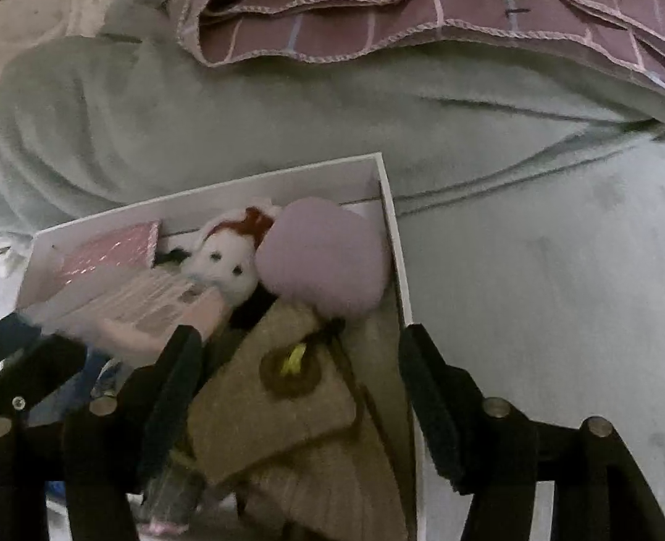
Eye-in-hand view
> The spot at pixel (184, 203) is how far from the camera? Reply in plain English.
Its depth is about 21.7 cm.
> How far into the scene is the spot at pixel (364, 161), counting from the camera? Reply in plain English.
About 19.4 cm from the camera.
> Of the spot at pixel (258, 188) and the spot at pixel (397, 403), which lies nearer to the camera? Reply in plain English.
It looks like the spot at pixel (397, 403) is nearer.
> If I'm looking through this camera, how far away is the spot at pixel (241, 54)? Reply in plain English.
It's about 17.9 cm away.
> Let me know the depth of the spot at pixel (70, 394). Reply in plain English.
I'd estimate 17.1 cm.
